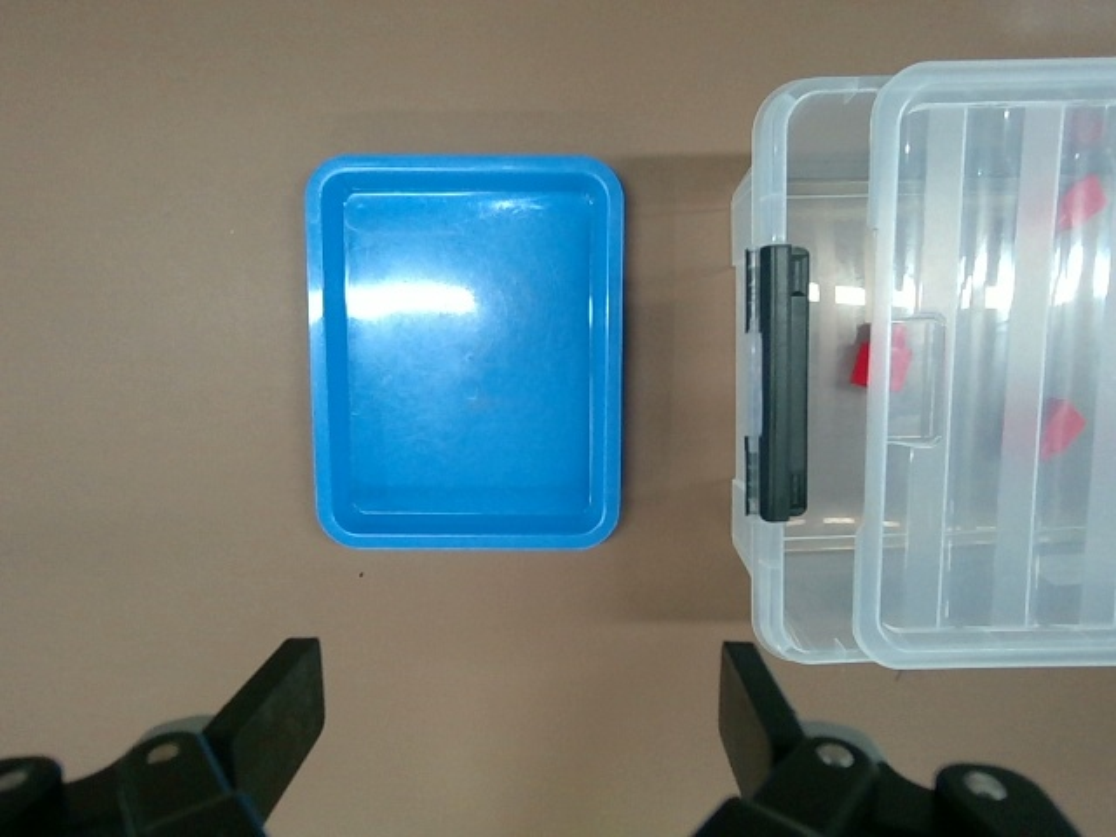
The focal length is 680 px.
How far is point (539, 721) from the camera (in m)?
0.65
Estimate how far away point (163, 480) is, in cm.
61.1
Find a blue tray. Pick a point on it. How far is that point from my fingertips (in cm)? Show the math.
Where the fingertips would meet: pixel (521, 681), depth ≈ 16.4 cm
Blue tray: pixel (466, 274), depth ≈ 59.3 cm
Forward = object depth − fingertip depth = 59.3 − 16.4 = 42.9 cm
Right of the fingertips ≈ -7.5 cm
Down from the fingertips ≈ -19.5 cm
Distance = √(forward² + right² + down²) = √(42.9² + (-7.5)² + (-19.5)²) = 47.7 cm
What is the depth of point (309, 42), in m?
0.57
